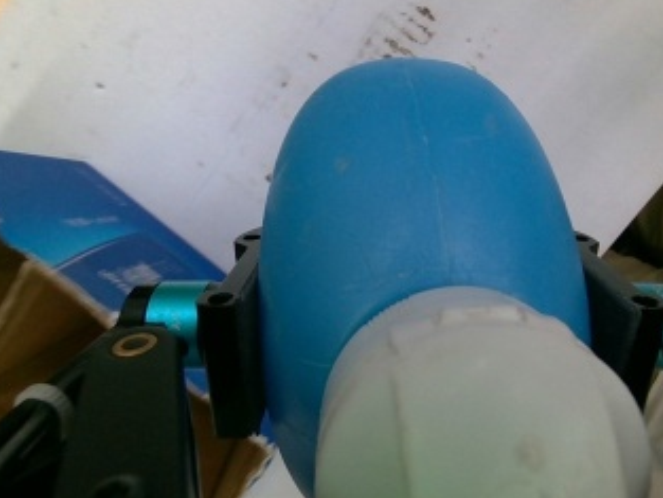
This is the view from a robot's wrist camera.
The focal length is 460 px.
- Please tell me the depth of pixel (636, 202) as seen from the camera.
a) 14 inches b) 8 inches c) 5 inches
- a)
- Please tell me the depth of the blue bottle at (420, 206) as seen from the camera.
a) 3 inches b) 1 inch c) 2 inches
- a)
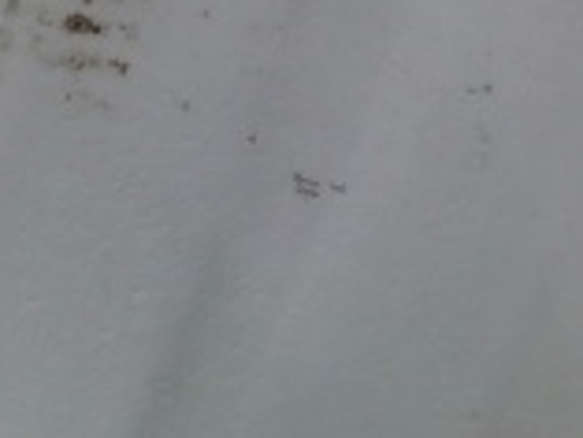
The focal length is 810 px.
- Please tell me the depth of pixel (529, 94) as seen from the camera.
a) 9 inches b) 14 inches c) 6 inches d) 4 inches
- a)
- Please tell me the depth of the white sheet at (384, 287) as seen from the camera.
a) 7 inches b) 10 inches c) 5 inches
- b)
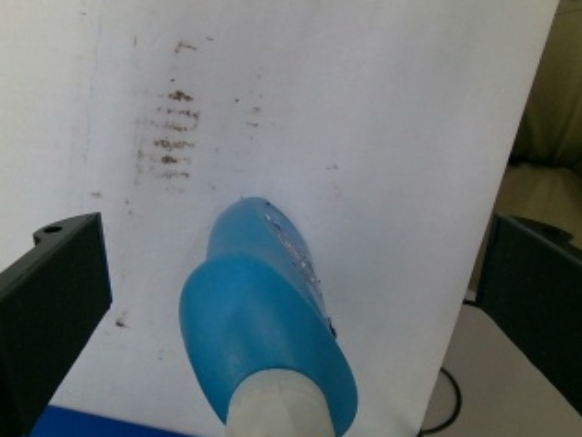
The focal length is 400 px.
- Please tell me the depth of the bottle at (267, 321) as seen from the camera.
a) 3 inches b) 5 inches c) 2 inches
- b)
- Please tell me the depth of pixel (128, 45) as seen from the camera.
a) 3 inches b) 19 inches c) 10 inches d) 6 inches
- c)
